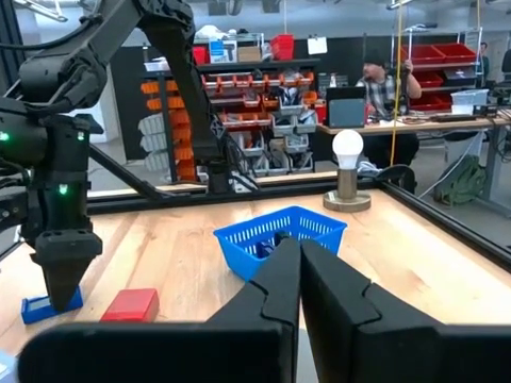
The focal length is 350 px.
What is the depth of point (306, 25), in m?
4.096
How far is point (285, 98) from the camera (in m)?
2.181
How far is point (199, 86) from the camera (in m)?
0.631
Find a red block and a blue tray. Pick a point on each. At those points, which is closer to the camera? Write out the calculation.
Red block: at (135, 306), depth ≈ 36.4 cm
Blue tray: at (308, 225), depth ≈ 52.5 cm
Compare the depths: 36.4 < 52.5
Answer: red block
